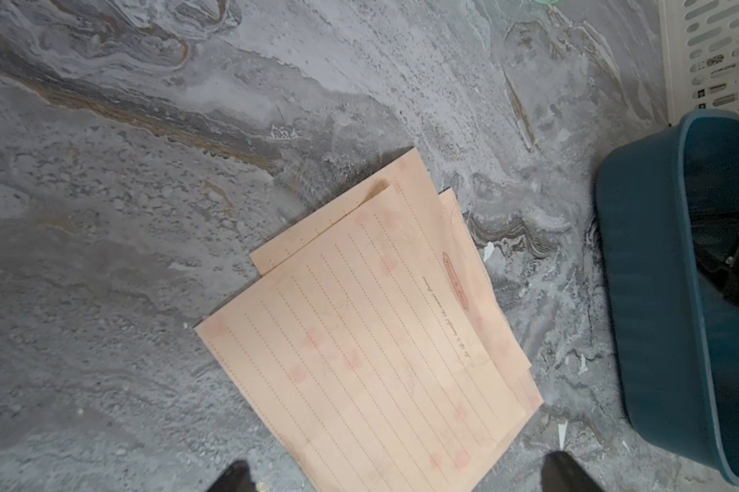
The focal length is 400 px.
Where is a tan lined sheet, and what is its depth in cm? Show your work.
Location: (356, 359)
Edges: (295, 255), (463, 481)
Size in the image = √((463 − 295)² + (481 − 255)²) = 282 px
Physical size ≈ 14.5 cm
Depth = focal length × physical size ÷ size in the image = 400 × 14.5 ÷ 282 = 20.6 cm
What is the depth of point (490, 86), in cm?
25.6
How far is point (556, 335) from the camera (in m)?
0.274
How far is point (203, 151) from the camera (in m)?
0.161
